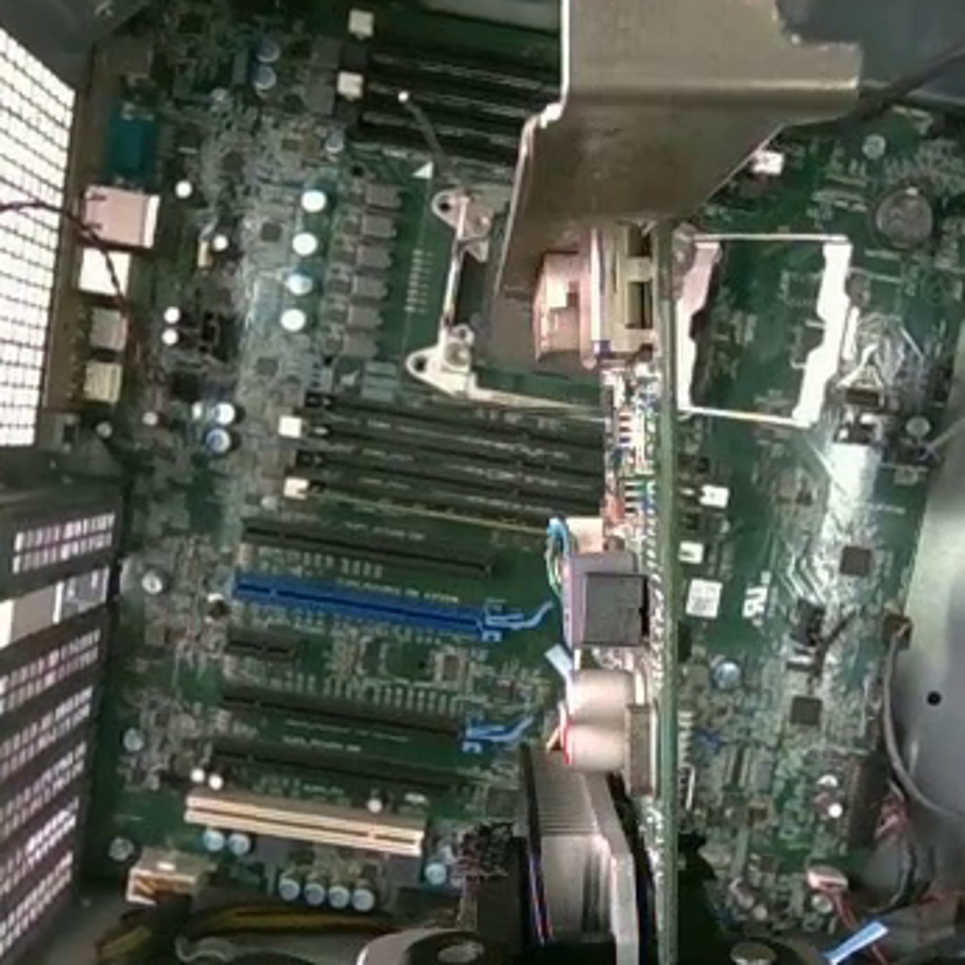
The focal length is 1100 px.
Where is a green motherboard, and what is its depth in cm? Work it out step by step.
Location: (341, 631)
Endpoints: (88, 411), (914, 544)
Apparent size = sqrt((914 - 88)^2 + (544 - 411)^2) = 837 px
Actual size ≈ 30.0 cm
Distance from the camera = focal length * actual size / apparent size = 1100 * 30.0 / 837 = 39.4 cm
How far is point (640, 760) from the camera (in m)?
0.133
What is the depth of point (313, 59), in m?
0.377
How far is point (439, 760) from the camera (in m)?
0.405
